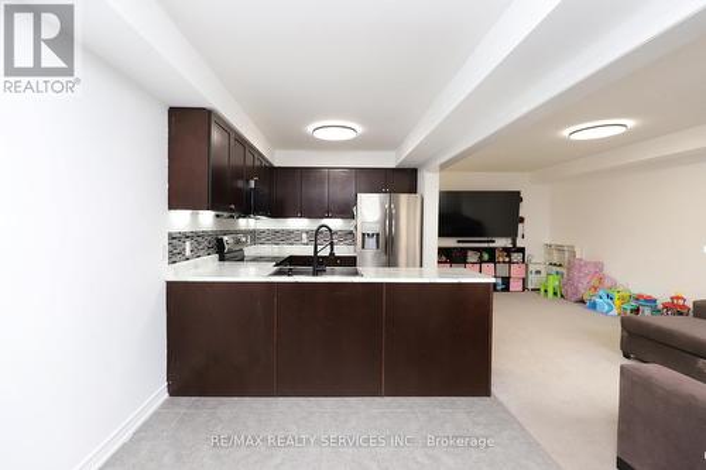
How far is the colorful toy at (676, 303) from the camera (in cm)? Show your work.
Opposite edges: (661, 307), (690, 307)
Physical size ≈ 37.5 cm
Size in pixels = 690 - 661 = 29 px
Focal length ≈ 350 px
Depth = focal length × physical size / size in pixels = 350 × 37.5 / 29 = 452.6 cm
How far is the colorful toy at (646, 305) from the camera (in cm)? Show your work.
Opposite edges: (634, 303), (659, 303)
Physical size ≈ 34.4 cm
Size in pixels = 659 - 634 = 25 px
Depth = focal length × physical size / size in pixels = 350 × 34.4 / 25 = 481.6 cm
